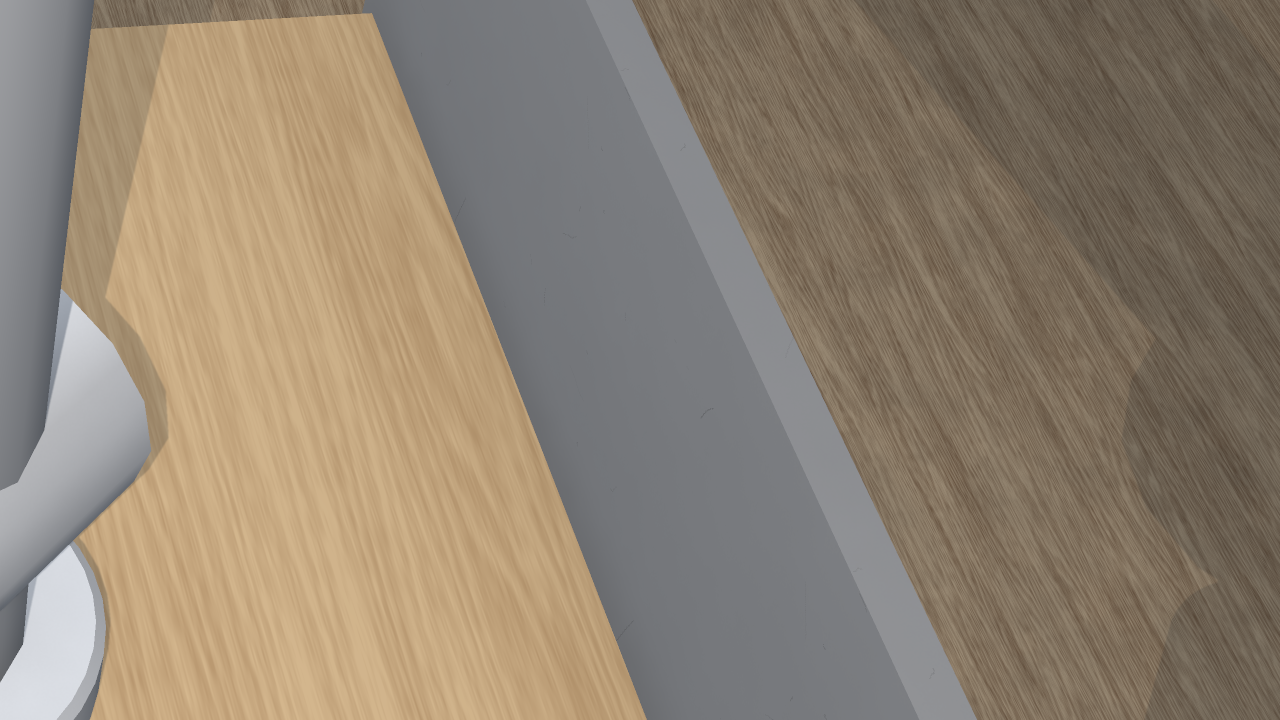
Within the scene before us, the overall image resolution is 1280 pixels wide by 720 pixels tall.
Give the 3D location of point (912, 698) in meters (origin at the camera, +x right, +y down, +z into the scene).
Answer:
(0.089, 0.110, 0.722)

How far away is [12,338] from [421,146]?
1.497 feet

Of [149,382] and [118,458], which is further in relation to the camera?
[149,382]

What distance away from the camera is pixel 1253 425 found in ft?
6.693

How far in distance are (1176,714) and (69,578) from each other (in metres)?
1.177

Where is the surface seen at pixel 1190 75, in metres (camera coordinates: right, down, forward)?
(0.581, -0.300, 2.341)

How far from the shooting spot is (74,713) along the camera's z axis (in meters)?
0.823

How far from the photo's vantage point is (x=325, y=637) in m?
0.908

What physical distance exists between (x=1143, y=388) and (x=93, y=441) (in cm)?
143.9

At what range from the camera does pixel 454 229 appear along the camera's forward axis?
3.497 ft

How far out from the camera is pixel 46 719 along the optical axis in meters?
0.816

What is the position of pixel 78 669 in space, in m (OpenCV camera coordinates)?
(-0.210, 0.116, 0.831)

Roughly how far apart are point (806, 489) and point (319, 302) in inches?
12.93

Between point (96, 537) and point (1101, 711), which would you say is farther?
point (1101, 711)

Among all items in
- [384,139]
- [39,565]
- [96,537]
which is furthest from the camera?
[384,139]

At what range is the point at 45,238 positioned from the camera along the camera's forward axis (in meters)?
0.633

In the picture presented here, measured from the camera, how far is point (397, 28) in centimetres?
111.0

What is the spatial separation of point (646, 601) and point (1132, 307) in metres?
1.283

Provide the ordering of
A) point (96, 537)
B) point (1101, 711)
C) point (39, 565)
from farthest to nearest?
1. point (1101, 711)
2. point (96, 537)
3. point (39, 565)

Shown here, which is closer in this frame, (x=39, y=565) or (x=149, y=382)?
(x=39, y=565)

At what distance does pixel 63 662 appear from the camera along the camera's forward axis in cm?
83.2

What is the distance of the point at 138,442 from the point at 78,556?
0.365 ft

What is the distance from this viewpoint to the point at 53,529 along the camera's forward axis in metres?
0.745
